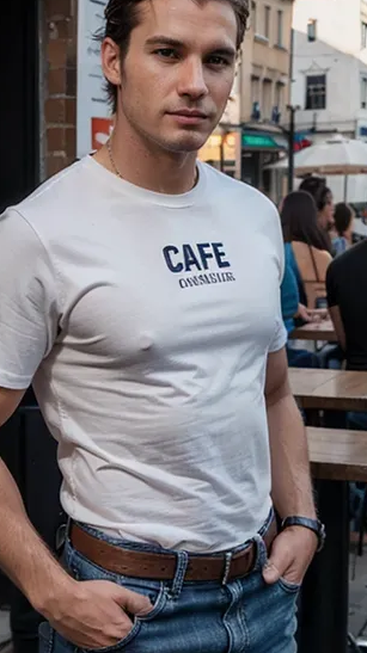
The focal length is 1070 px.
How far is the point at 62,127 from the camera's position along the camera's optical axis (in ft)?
13.7

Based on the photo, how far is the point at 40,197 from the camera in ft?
5.34

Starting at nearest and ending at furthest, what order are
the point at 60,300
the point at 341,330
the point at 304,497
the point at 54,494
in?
1. the point at 60,300
2. the point at 304,497
3. the point at 54,494
4. the point at 341,330

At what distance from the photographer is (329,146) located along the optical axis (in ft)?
54.3

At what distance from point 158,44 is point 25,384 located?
21.8 inches

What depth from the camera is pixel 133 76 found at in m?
1.64

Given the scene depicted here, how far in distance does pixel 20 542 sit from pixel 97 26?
3.04 meters

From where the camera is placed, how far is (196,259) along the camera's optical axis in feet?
5.47

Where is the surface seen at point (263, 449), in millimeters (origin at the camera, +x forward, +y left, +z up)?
(1760, -132, -203)

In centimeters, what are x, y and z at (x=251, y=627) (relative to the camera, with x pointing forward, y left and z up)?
(170, -11, -48)

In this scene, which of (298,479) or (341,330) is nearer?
(298,479)

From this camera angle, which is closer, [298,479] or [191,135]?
[191,135]

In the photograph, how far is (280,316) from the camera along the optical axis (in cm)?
189

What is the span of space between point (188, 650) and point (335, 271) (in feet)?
13.5

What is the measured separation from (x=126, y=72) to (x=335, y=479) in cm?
156

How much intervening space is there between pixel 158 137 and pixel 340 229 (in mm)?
9814

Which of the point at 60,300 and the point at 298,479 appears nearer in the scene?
the point at 60,300

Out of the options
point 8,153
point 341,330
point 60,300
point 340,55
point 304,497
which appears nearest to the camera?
point 60,300

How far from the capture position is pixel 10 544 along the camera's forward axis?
1.55m

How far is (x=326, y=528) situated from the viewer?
3019 millimetres

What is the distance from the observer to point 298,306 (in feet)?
20.2

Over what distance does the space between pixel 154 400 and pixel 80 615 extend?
1.07ft

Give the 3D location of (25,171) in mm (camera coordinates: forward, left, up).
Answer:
(4191, 621, 612)
